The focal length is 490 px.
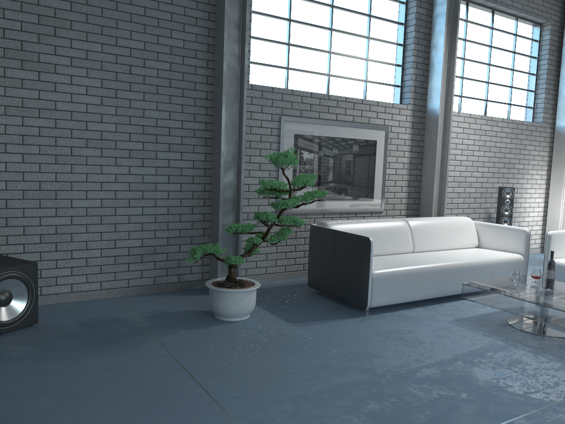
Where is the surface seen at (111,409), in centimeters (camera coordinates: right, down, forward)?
(-83, 97, 239)

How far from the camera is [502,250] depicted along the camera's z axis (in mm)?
5380

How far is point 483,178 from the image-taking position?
22.4 feet

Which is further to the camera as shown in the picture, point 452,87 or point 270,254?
point 452,87

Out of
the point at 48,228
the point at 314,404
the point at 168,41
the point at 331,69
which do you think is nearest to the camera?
the point at 314,404

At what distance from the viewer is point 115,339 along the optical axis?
332cm

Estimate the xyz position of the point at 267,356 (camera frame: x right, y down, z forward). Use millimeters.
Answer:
(-97, 924, 3133)

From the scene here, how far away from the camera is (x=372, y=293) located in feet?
13.4

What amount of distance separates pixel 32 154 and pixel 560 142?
711 centimetres

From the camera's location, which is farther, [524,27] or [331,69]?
[524,27]

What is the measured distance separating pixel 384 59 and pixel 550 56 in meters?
3.18

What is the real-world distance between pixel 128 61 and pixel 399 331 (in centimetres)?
315

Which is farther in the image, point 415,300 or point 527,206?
point 527,206

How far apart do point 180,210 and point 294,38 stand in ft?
7.35

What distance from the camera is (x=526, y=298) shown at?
3.67m

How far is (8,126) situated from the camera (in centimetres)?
377

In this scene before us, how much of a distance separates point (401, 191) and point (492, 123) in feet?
6.28

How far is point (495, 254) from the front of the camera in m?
5.07

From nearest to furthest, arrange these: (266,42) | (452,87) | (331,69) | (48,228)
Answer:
(48,228)
(266,42)
(331,69)
(452,87)

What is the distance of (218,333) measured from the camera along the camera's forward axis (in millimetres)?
3510

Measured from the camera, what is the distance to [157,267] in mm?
4507

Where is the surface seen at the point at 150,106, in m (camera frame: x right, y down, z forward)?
(-1.17, -0.93, 4.32)

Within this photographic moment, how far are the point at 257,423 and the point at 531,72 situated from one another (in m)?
7.19
